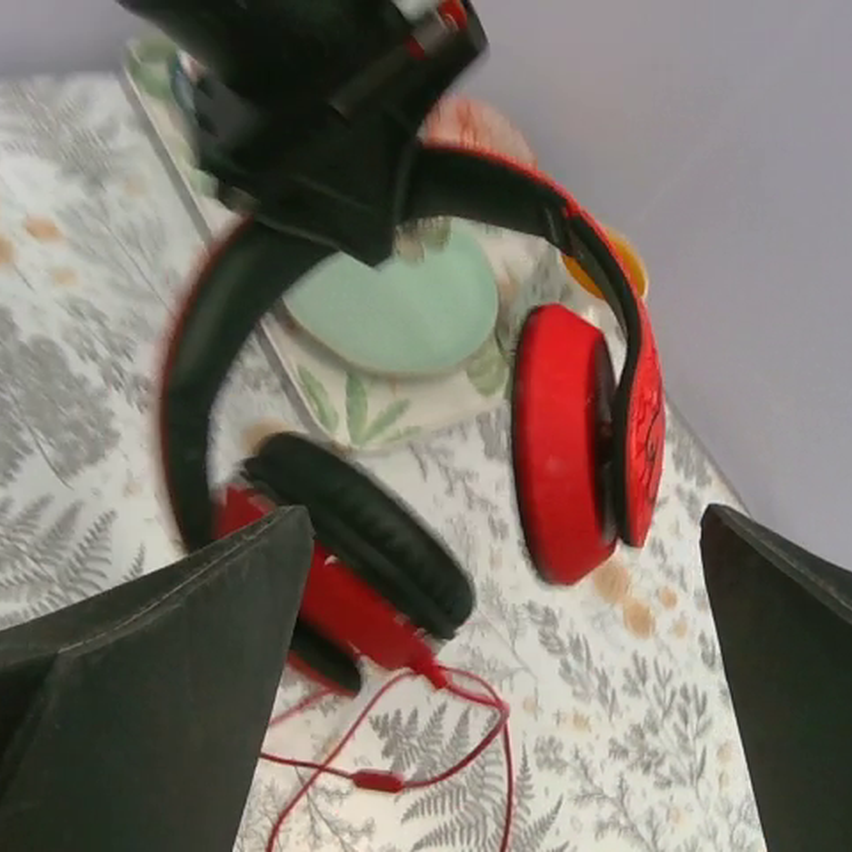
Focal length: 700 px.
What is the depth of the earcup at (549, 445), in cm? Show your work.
True span ≈ 2.7 cm
Edges: (511, 446), (606, 444)
Span in pixels = √((606 - 511)² + (446 - 444)²) = 95 px
Distance = focal length × true span / span in pixels = 700 × 2.7 / 95 = 19.9 cm
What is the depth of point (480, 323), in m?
0.612
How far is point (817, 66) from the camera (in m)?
0.519
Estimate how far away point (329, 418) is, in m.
0.534
